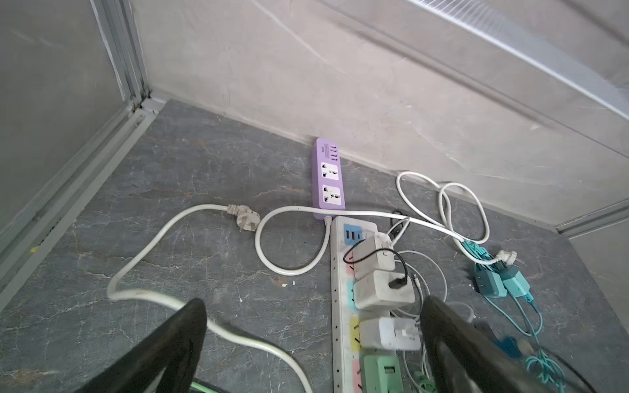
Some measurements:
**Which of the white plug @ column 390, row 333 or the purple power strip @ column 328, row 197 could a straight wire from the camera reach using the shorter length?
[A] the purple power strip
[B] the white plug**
[B] the white plug

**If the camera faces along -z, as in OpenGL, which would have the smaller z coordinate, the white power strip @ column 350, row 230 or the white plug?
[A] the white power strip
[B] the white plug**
[A] the white power strip

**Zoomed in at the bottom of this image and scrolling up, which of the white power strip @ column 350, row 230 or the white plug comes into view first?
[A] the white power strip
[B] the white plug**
[B] the white plug

